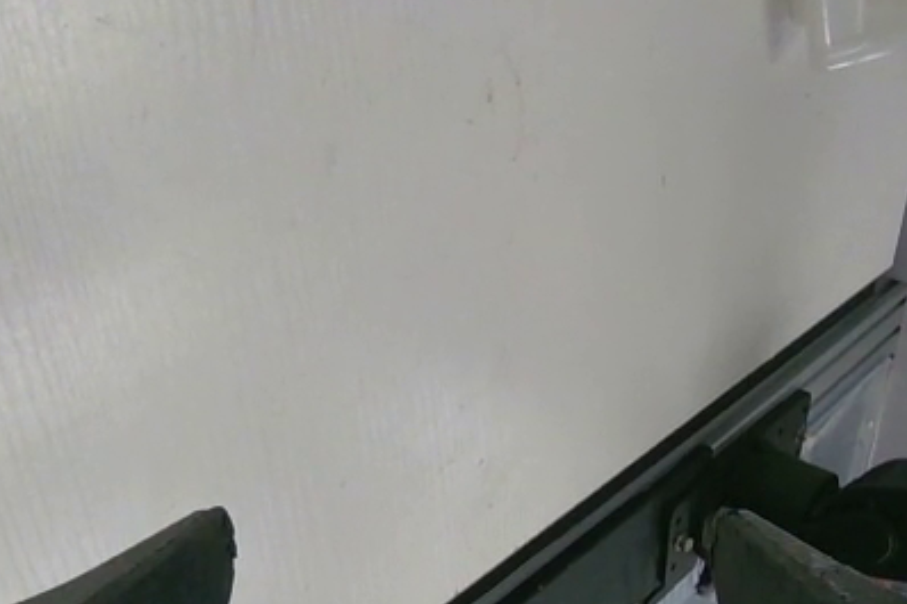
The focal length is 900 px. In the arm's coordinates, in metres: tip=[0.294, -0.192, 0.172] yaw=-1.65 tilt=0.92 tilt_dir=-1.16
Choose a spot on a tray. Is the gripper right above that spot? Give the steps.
Tray: at (860, 1)
Spot straight below the gripper: (39, 306)
Error right in the image ≈ 0.405 m
Error up in the image ≈ 0.058 m
Image right, in the arm's axes = (cos(yaw), sin(yaw)) = (cos(-1.65), sin(-1.65)) = (-0.079, -0.997)
Image up, in the arm's axes = (-sin(yaw), cos(yaw)) = (0.997, -0.079)
Move = error right × image right + error up × image up = 0.405 × (-0.079, -0.997) + 0.058 × (0.997, -0.079) = (0.026, -0.408) m
New position = tip + move = (0.294, -0.192) + (0.026, -0.408) = (0.320, -0.600) m
Distance to move = √(0.026² + (-0.408)²) = 0.409 m
Lined up (within 0.02 m)? 0.409 ≥ 0.02, so no
